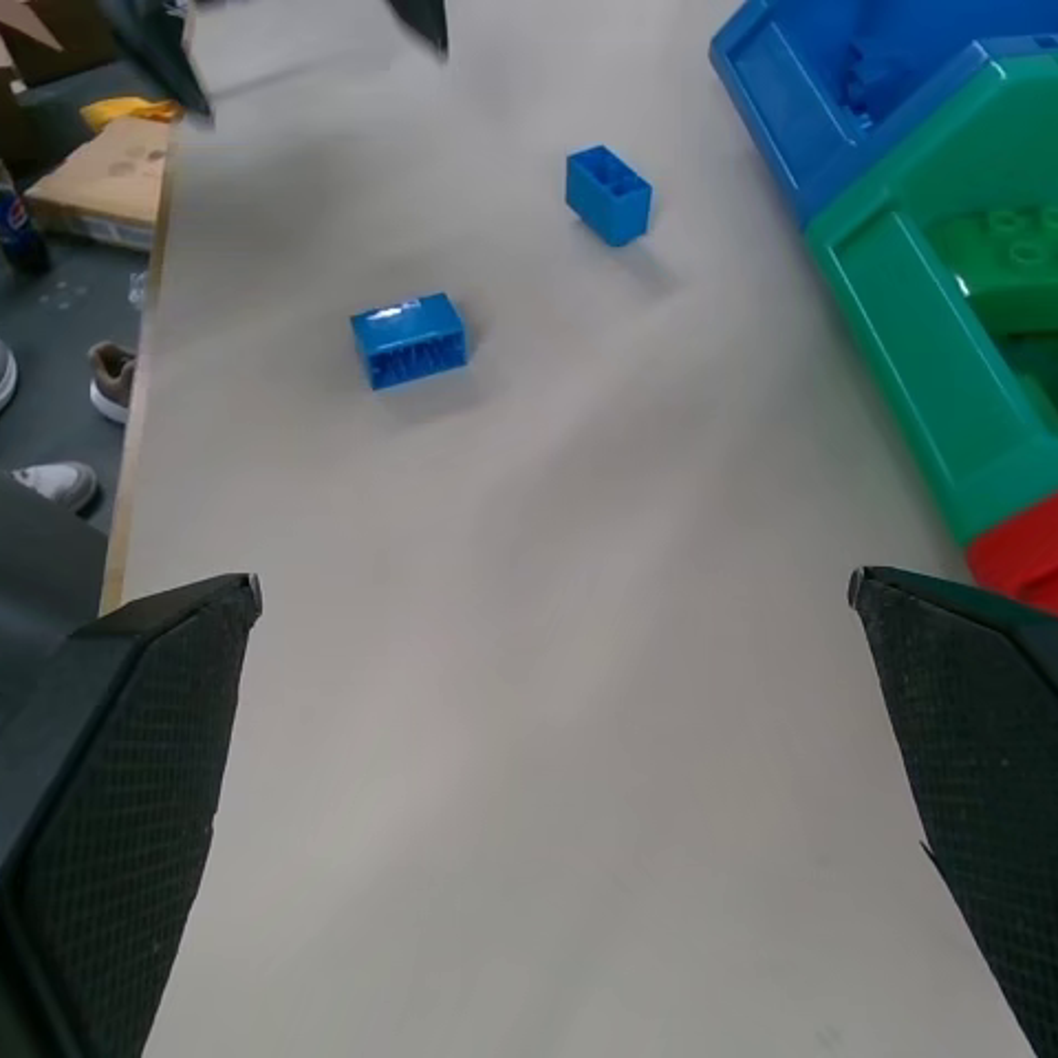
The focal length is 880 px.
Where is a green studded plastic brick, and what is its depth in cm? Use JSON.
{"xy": [1039, 274], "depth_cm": 23.9}
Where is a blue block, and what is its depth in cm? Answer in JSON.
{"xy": [607, 192], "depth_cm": 30.7}
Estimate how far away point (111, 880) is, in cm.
6.5
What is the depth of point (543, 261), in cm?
32.2
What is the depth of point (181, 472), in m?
0.267
